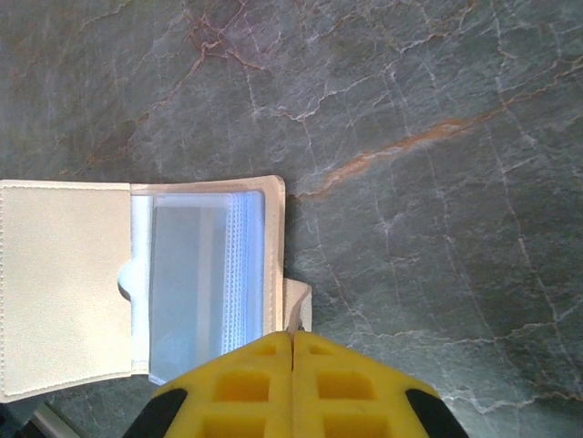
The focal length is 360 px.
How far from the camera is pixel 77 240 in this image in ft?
0.573

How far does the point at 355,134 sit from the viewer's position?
13.3 centimetres

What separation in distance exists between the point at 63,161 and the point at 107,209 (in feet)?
0.411

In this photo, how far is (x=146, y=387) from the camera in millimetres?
204

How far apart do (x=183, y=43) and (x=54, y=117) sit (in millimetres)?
160

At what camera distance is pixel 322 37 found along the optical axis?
14.2cm

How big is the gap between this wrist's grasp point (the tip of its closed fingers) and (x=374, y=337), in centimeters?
4.4

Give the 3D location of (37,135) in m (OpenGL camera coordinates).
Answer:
(-0.218, 0.068, -0.299)

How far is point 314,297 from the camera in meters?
0.141

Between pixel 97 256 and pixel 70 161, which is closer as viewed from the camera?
pixel 97 256

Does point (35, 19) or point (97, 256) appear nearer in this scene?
point (97, 256)

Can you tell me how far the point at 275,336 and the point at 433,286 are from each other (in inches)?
2.28

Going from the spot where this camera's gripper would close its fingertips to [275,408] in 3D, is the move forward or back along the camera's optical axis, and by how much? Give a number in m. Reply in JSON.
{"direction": "back", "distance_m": 0.035}

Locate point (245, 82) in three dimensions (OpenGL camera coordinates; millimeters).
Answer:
(-23, 62, -165)

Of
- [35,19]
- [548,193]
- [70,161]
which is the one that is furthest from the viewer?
[35,19]

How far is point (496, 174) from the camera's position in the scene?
0.347ft

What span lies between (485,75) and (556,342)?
0.262ft

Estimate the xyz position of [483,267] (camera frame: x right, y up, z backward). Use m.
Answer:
(0.057, -0.016, -0.107)

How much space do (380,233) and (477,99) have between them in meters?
0.052

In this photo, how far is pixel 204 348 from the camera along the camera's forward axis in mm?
166

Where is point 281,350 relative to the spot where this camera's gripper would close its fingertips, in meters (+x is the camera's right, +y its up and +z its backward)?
(-0.004, 0.005, 0.014)

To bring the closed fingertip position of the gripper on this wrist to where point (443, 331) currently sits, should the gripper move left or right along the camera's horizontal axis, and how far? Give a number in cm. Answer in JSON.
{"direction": "right", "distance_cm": 4.7}

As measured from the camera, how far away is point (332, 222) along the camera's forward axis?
13.7 centimetres

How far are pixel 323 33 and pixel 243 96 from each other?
0.151 feet

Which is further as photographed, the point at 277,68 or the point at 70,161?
the point at 70,161

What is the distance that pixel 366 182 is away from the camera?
5.09 inches

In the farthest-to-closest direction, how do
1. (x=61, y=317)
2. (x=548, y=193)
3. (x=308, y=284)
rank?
1. (x=61, y=317)
2. (x=308, y=284)
3. (x=548, y=193)
